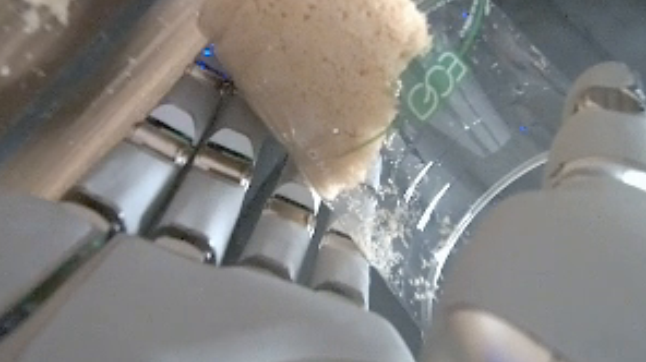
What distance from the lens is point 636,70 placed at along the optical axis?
0.562 meters

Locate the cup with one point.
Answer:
(424,121)

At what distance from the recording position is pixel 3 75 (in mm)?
130

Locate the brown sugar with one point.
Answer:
(319, 5)

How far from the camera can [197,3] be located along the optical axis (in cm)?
22.8

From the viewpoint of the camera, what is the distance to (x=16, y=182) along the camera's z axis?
19.1 cm

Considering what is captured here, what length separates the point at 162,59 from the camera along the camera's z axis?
0.794 feet

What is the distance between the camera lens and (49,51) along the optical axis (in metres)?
0.141

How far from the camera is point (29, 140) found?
0.173 metres
